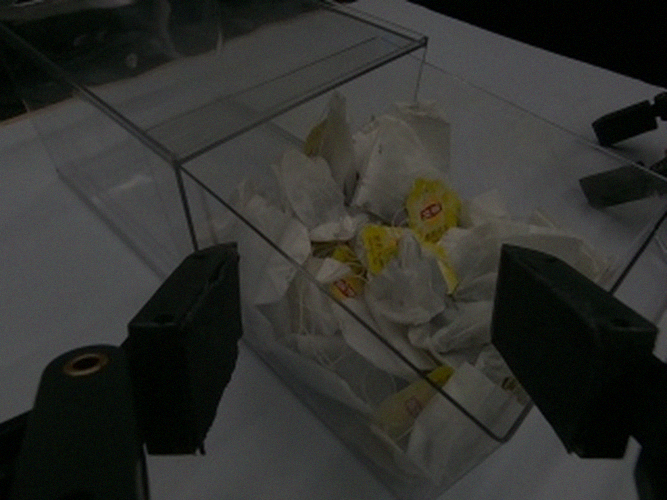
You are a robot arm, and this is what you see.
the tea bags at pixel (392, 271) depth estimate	6.4 in
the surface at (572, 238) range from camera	7.2 in
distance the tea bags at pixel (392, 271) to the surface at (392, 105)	4.6 in
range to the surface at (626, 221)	8.1 in
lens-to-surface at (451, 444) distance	5.9 in
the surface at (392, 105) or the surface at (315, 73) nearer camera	the surface at (315, 73)
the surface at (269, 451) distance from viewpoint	7.9 in
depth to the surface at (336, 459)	7.8 in
